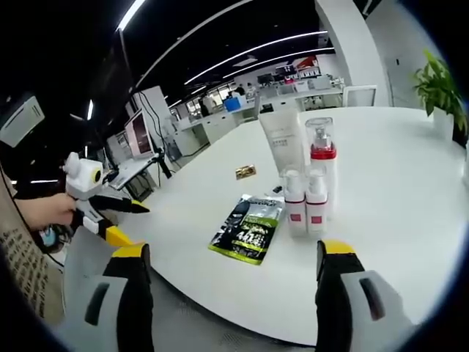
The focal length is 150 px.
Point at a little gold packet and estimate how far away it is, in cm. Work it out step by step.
Position in the image: (245, 171)
Opposite edges: (235, 174), (255, 169)
Size in the image = √((255 - 235)² + (174 - 169)²) = 21 px
True size ≈ 6.7 cm
Depth = focal length · true size / size in the image = 150 · 6.7 / 21 = 47.9 cm
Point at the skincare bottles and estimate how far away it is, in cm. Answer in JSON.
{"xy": [308, 194], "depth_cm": 17.4}
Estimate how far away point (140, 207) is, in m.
0.295
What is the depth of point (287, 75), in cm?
386.6
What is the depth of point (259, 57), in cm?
417.1
